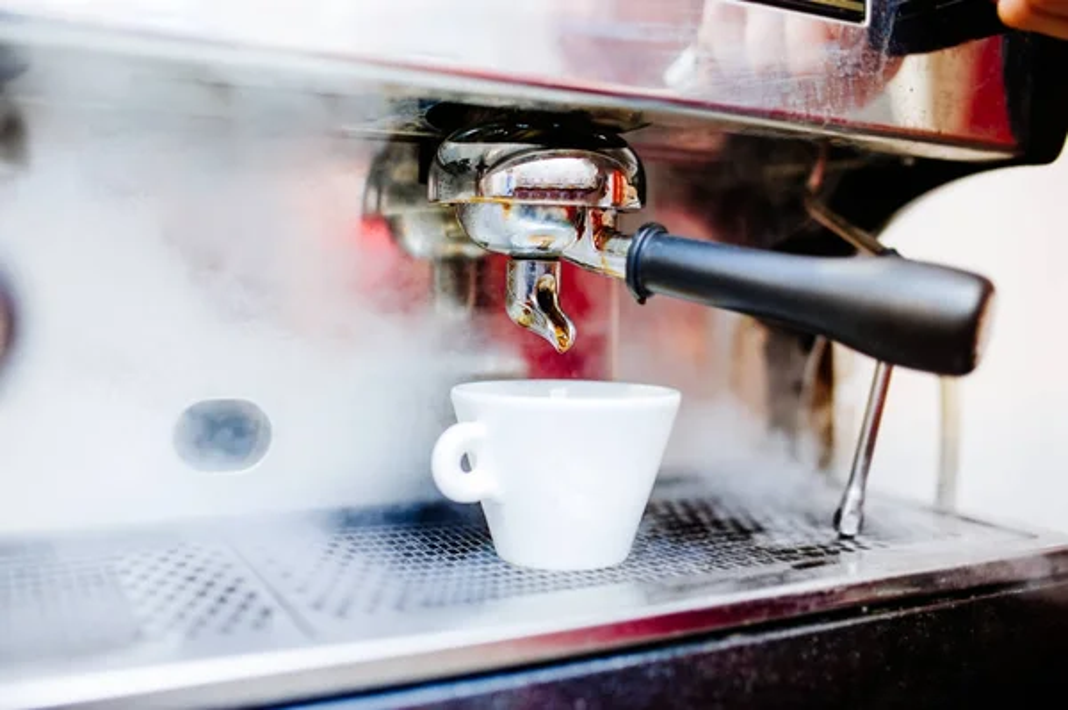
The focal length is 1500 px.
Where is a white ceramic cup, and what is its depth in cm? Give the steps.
Position in the image: (558, 465)
Edge pixels: (433, 467), (659, 465)
Span in the image = √((659 - 433)² + (467 - 465)²) = 226 px
True span ≈ 7.0 cm
Depth = focal length · true span / span in the image = 1500 · 7.0 / 226 = 46.5 cm
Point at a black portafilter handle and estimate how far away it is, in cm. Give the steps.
Position in the image: (826, 296)
Edge pixels: (627, 257), (983, 328)
Span in the image = √((983 - 627)² + (328 - 257)²) = 363 px
True span ≈ 9.6 cm
Depth = focal length · true span / span in the image = 1500 · 9.6 / 363 = 39.7 cm
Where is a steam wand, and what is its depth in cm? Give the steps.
Position in the image: (880, 378)
Edge pixels: (823, 153), (858, 531)
Span in the image = √((858 - 823)² + (531 - 153)²) = 380 px
True span ≈ 13.9 cm
Depth = focal length · true span / span in the image = 1500 · 13.9 / 380 = 54.9 cm
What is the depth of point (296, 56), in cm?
42.1
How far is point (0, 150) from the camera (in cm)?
47.9
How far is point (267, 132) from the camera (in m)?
0.516
